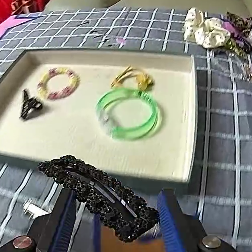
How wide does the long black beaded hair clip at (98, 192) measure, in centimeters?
2.1
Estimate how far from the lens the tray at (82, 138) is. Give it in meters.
0.299
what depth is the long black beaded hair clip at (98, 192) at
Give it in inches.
5.0
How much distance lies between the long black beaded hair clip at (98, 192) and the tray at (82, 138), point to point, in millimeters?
177
